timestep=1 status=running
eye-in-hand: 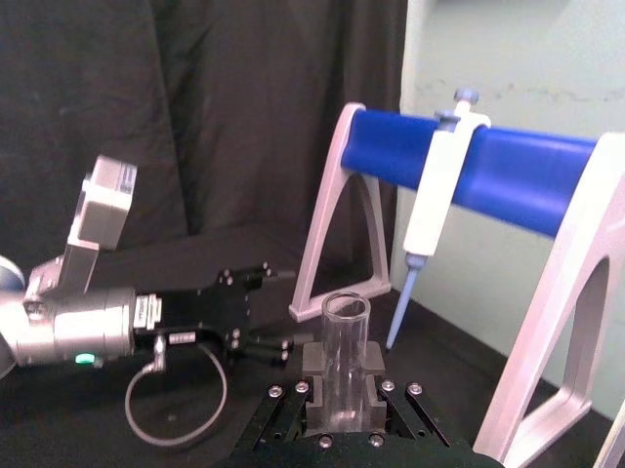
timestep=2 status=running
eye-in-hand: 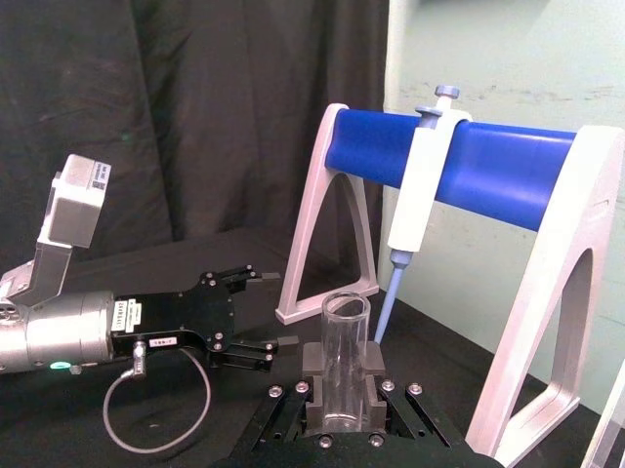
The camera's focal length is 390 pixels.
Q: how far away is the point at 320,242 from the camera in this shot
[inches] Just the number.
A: 36.9
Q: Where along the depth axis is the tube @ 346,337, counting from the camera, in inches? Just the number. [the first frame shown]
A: 5.5
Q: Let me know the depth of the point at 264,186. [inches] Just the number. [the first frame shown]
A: 31.4
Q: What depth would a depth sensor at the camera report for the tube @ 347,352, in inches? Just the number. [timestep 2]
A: 5.6
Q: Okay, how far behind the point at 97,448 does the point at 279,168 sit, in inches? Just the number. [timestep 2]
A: 18.7
